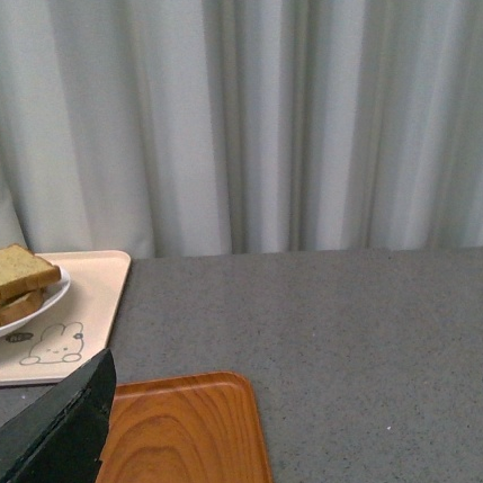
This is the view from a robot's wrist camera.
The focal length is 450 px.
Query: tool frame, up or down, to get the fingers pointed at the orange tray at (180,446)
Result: Move the gripper down.
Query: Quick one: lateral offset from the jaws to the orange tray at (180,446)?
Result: From here, 7.5 centimeters left.
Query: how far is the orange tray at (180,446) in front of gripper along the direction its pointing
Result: Estimated 19.0 centimeters.
